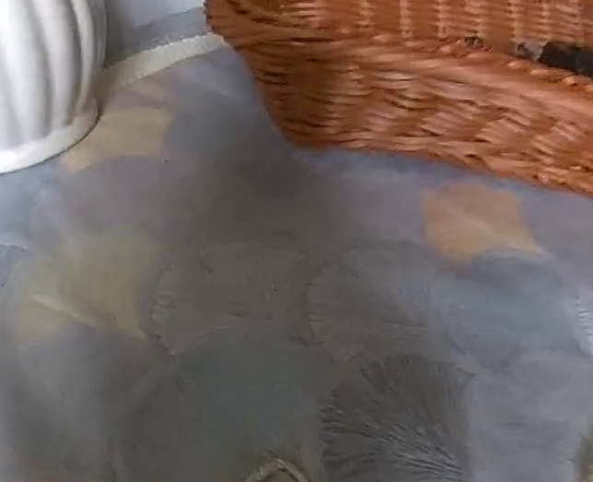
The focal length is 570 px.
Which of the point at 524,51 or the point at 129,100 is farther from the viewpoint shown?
the point at 524,51

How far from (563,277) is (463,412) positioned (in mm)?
81

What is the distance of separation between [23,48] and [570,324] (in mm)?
215

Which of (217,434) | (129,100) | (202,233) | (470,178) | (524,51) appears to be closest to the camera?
(217,434)

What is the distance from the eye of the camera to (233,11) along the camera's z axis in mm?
183

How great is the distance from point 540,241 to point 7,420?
0.651 ft

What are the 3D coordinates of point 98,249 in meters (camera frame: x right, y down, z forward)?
(-0.067, 0.001, 0.187)

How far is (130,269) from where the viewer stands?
180 mm

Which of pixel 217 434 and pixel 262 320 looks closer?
pixel 217 434

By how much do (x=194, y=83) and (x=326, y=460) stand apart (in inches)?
8.07

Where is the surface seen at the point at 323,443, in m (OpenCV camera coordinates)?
(0.008, 0.051, 0.139)

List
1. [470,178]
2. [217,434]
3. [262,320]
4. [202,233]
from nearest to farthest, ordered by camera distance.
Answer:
[217,434]
[262,320]
[202,233]
[470,178]

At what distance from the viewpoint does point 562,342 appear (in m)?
0.174

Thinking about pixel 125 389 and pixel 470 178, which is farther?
pixel 470 178

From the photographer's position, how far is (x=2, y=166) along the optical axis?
21.6cm

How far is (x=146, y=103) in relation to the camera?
0.263m

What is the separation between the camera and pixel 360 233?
0.203m

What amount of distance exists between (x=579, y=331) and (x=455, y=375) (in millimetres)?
57

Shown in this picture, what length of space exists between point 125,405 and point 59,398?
0.063 ft

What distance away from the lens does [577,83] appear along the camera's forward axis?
17.7 centimetres

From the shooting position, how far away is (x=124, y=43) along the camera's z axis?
1.016 ft

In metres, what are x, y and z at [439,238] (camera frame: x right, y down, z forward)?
(0.052, -0.003, 0.206)

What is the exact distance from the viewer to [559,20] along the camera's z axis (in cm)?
32.5
